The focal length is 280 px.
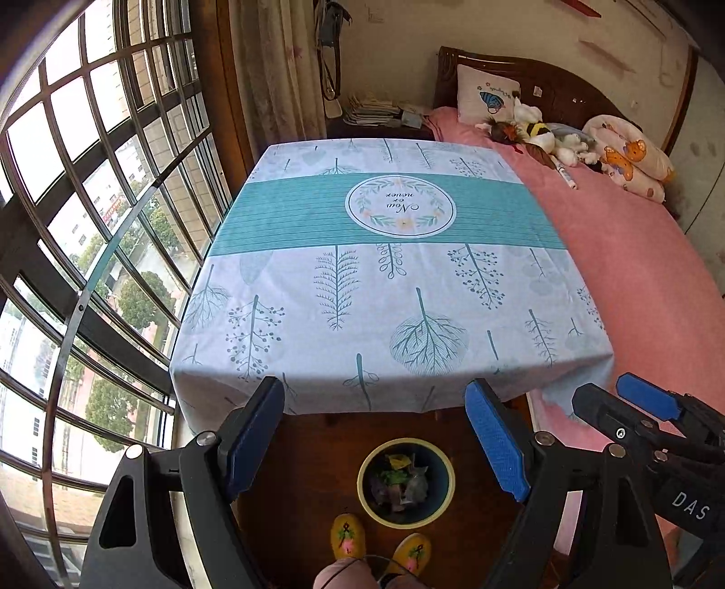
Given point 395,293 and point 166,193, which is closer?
point 395,293

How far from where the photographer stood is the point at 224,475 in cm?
6.3

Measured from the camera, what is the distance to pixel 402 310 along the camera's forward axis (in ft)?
1.219

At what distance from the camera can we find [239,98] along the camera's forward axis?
69.8 centimetres

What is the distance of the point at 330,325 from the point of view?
14.03 inches

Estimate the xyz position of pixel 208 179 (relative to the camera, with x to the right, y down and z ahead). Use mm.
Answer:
(-592, -469, 781)

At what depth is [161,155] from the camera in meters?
0.502

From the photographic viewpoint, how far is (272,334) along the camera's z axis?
346 mm

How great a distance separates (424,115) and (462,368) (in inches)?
58.06

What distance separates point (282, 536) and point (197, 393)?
0.726 m

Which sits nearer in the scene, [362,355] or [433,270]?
[362,355]

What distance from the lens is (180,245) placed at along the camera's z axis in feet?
2.222

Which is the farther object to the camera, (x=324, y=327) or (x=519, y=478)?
(x=324, y=327)

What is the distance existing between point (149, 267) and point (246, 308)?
43.6cm

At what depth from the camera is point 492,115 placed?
1.106 metres

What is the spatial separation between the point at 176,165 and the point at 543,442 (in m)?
0.918

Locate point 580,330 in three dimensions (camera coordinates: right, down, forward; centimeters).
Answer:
(32.7, 3.1, 35.6)
